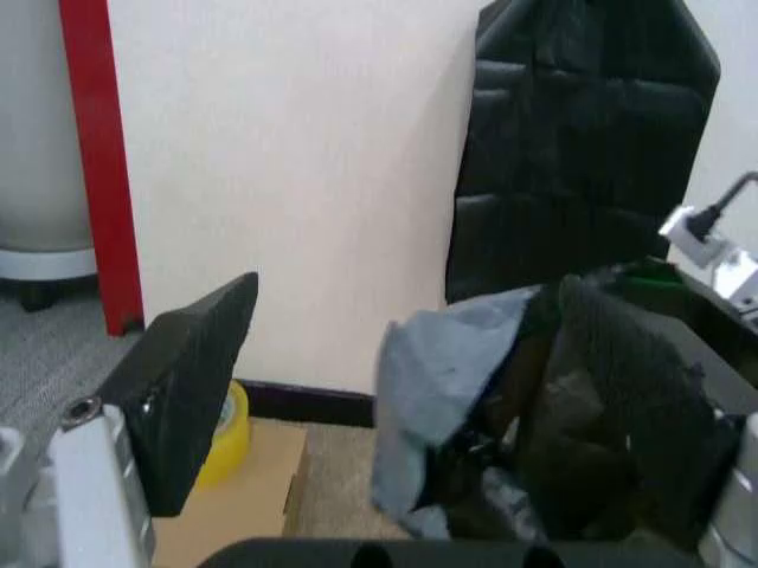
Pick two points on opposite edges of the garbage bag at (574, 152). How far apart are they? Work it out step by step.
Physical size ≈ 27.8 cm
Opposite edges: (467, 138), (691, 168)
Size in pixels = √((691 - 467)² + (168 - 138)²) = 226 px
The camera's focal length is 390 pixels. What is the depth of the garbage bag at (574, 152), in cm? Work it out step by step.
Distance = focal length · physical size / size in pixels = 390 · 27.8 / 226 = 48.0 cm
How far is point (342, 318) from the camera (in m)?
0.590
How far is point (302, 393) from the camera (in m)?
0.626
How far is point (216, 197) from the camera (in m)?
0.550
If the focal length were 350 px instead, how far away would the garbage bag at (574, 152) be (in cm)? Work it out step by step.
Distance = focal length · physical size / size in pixels = 350 · 27.8 / 226 = 43.1 cm
